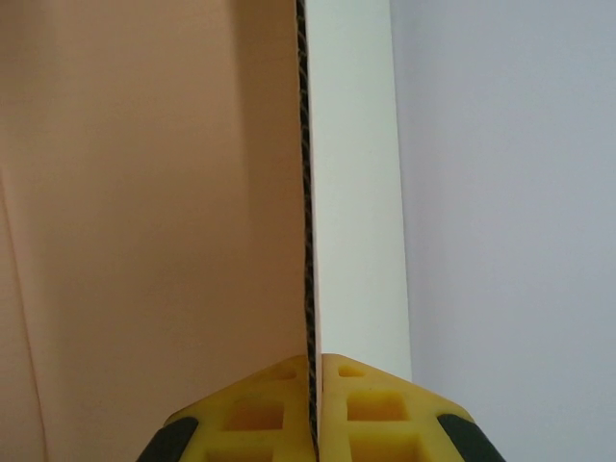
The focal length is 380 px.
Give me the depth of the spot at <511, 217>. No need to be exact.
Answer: The camera is separated from the spot at <511, 217> by 16 in.
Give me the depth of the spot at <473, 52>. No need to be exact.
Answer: The camera is separated from the spot at <473, 52> by 15 in.
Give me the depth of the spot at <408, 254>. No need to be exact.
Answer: The camera is separated from the spot at <408, 254> by 18 in.
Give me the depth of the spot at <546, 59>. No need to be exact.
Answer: The camera is separated from the spot at <546, 59> by 14 in.
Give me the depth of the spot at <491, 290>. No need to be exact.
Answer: The camera is separated from the spot at <491, 290> by 17 in.
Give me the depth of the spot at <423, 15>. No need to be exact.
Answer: The camera is separated from the spot at <423, 15> by 16 in.
